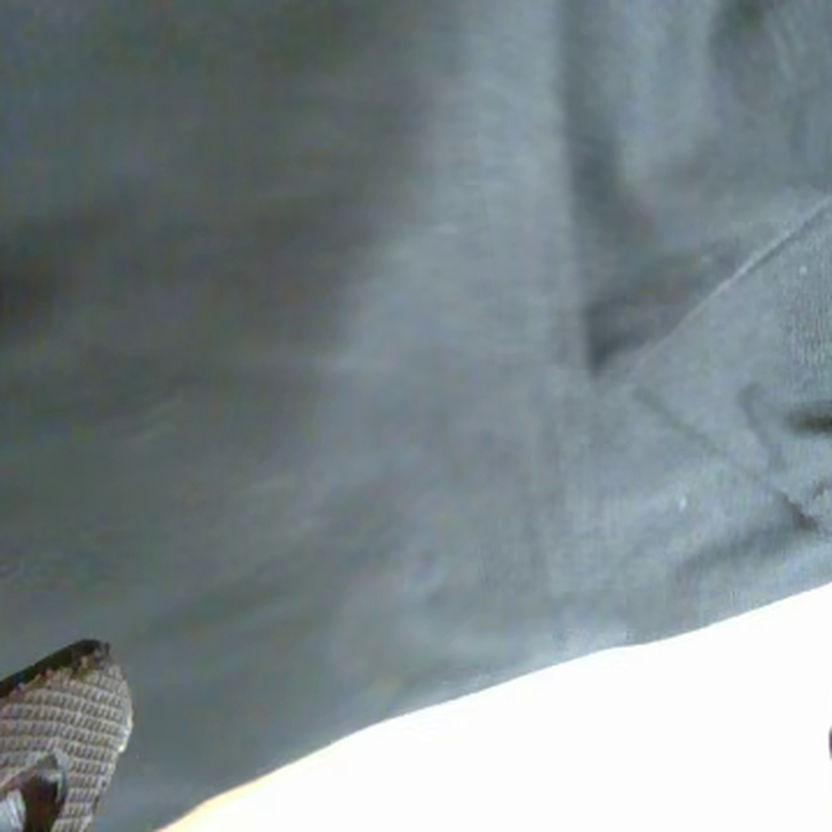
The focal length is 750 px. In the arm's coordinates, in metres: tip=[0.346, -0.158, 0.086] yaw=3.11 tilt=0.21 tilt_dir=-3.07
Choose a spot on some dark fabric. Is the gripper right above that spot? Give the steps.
Dark fabric: pixel (357, 350)
Going straight down, the gripper lands at: (396, 395)
Gap right in the picture ~ -0.009 m
Gap up in the picture ~ 0.012 m
Picture right, in the arm's axes = (cos(yaw), sin(yaw)) = (cos(3.11), sin(3.11)) = (-1.000, 0.032)
Picture up, in the arm's axes = (-sin(yaw), cos(yaw)) = (-0.032, -1.000)
Move = gap right * picture right + gap up * picture up = -0.009 * (-1.000, 0.032) + 0.012 * (-0.032, -1.000) = (0.009, -0.012) m
New position = tip + move = (0.346, -0.158) + (0.009, -0.012) = (0.355, -0.170) m
Length of the move = sqrt(0.009**2 + (-0.012)**2) = 0.015 m
Lined up (within 0.02 m)? 0.015 < 0.02, so yes
